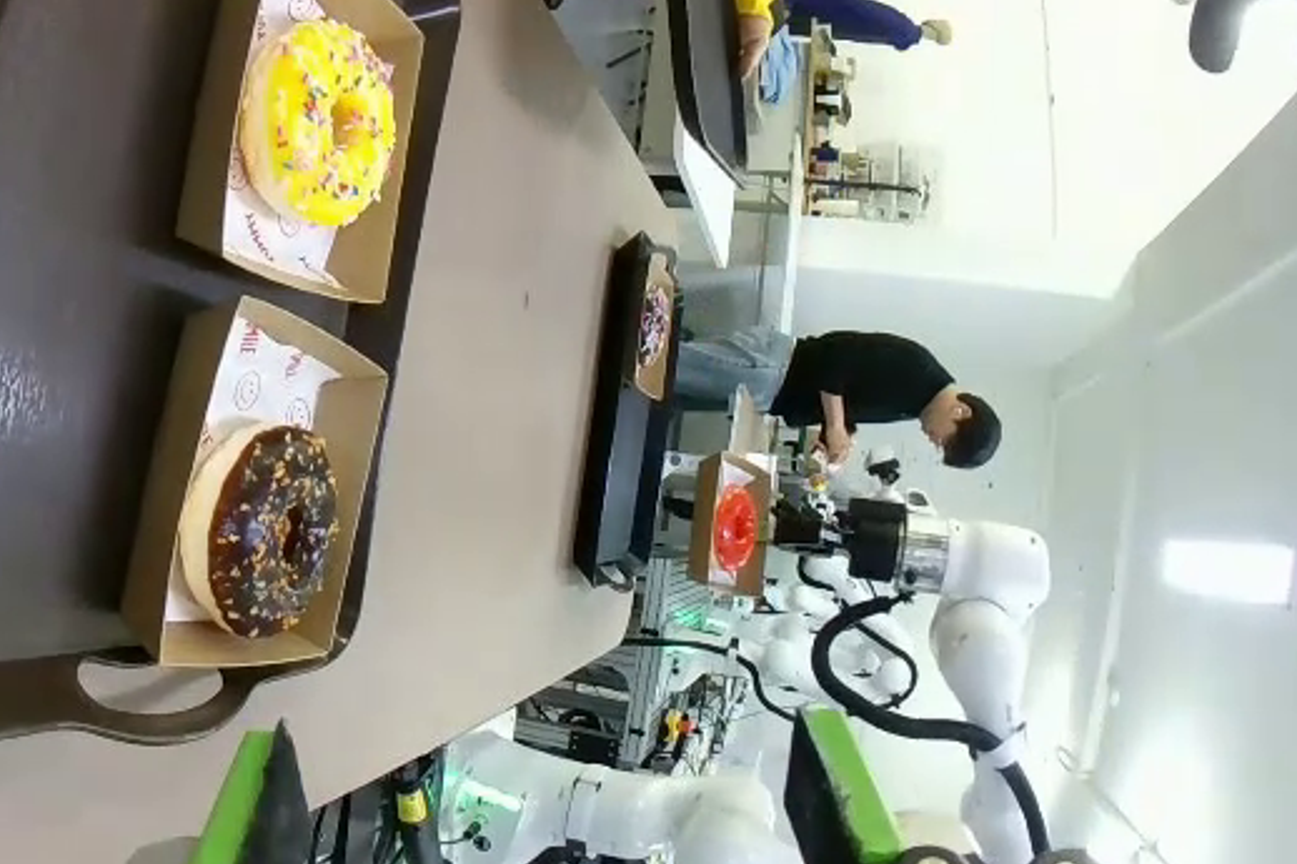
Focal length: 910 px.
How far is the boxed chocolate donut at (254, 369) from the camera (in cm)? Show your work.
Physical span ≈ 15.2 cm
Edges: (218, 667), (290, 317)
Apparent span = sqrt((290 - 218)^2 + (667 - 317)^2) = 357 px
Depth = focal length * physical span / apparent span = 910 * 15.2 / 357 = 38.7 cm
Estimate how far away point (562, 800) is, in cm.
108.1
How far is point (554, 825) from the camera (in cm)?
108.2
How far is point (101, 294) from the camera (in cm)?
30.1
